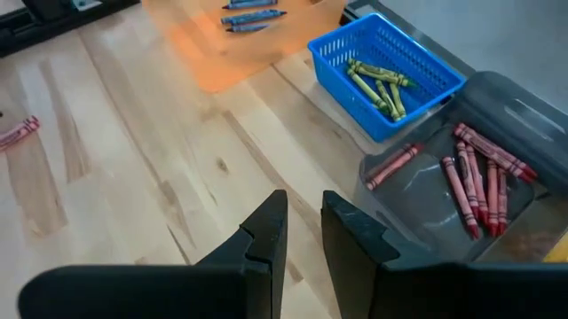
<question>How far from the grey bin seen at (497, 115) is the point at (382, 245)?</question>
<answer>Roughly 0.318 m.</answer>
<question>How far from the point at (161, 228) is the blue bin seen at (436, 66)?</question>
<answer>Roughly 0.357 m.</answer>
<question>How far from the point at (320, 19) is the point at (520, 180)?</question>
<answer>Roughly 0.311 m.</answer>
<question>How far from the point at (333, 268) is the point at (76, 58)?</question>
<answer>Roughly 0.514 m.</answer>
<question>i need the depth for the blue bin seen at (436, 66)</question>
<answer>Roughly 0.333 m.</answer>
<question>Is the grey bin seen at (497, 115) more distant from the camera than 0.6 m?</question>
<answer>No.</answer>
